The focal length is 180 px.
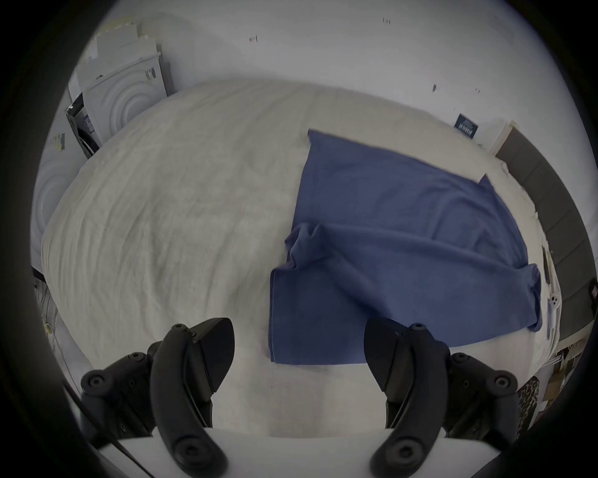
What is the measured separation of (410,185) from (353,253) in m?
0.175

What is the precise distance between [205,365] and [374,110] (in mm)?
672

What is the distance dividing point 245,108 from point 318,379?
541 millimetres

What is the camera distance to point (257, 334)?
13.7 cm

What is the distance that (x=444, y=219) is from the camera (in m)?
0.216

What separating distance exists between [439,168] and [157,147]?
0.629m

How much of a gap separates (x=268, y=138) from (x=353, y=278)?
26.6cm

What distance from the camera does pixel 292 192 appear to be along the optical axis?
21.7cm

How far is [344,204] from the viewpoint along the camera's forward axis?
0.690 ft

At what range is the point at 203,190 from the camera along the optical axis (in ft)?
0.695

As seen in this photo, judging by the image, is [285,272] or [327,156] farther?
[327,156]

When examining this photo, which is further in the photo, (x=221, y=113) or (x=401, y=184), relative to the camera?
(x=221, y=113)

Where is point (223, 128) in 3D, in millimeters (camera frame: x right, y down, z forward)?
(-158, -230, 298)

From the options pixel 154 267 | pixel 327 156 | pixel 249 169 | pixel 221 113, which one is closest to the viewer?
pixel 154 267

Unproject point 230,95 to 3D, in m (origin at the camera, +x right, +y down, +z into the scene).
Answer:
(-0.239, -0.500, 0.448)

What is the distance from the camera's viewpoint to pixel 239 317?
14.2 centimetres

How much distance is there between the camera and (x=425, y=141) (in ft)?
1.176

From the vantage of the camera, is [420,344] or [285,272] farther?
[285,272]

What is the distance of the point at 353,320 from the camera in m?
0.146

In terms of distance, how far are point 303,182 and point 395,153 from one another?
0.712ft

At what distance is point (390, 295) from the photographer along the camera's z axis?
0.158 meters

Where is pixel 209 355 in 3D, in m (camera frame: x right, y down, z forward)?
(-0.045, 0.059, 0.069)

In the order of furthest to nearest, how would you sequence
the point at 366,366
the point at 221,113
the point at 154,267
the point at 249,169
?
the point at 221,113, the point at 249,169, the point at 154,267, the point at 366,366
